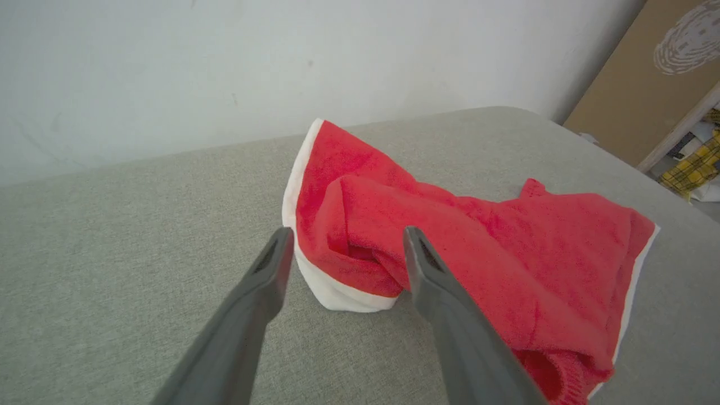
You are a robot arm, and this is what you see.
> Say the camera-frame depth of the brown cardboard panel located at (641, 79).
About 68.5 cm
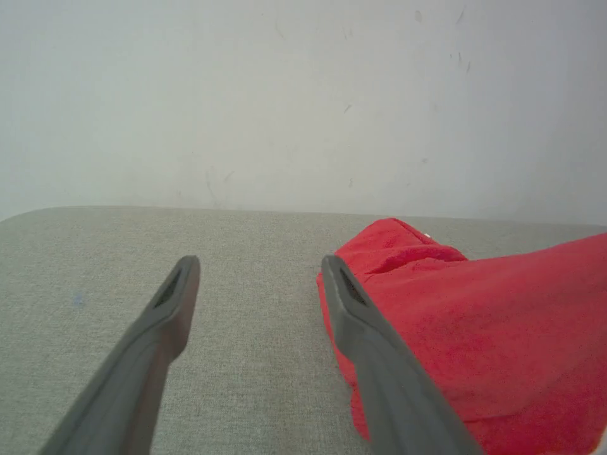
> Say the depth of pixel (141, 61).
About 46.5 cm
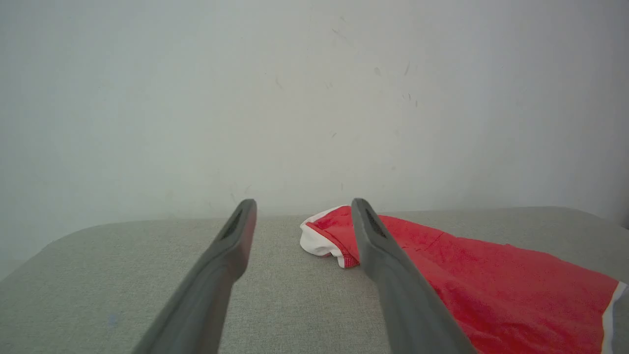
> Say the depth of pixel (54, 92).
About 44.5 cm
